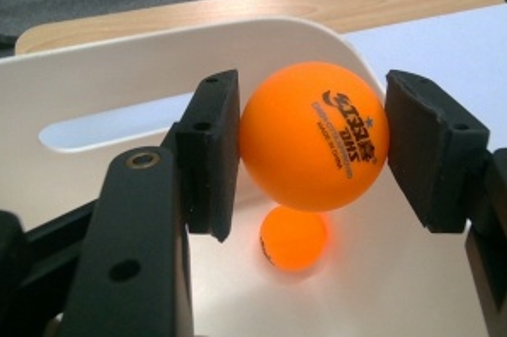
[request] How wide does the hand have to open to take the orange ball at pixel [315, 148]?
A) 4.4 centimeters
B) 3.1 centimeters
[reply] A
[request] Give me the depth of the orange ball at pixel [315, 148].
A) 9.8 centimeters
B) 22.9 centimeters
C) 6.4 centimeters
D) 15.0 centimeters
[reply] A
